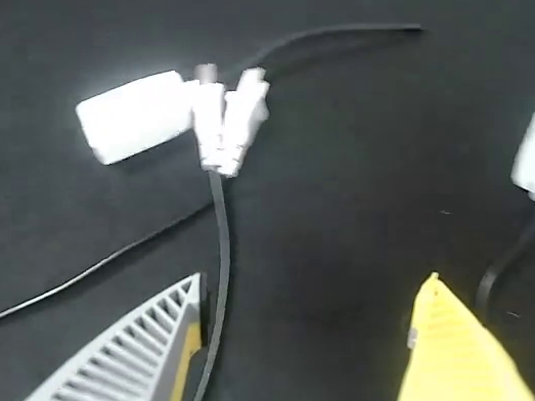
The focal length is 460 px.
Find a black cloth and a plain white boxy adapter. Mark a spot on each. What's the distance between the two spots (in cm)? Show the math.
Black cloth: at (373, 184), depth ≈ 21.1 cm
Plain white boxy adapter: at (128, 120), depth ≈ 21.9 cm
Gap across the image ≈ 11.7 cm
Depth gap = 21.9 − 21.1 = 0.8 cm
Total distance = √(gap across the image² + depth gap²) = √(11.7² + 0.8²) = 11.7 cm
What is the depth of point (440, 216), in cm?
20.3
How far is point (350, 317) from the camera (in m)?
0.192
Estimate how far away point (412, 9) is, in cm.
24.4
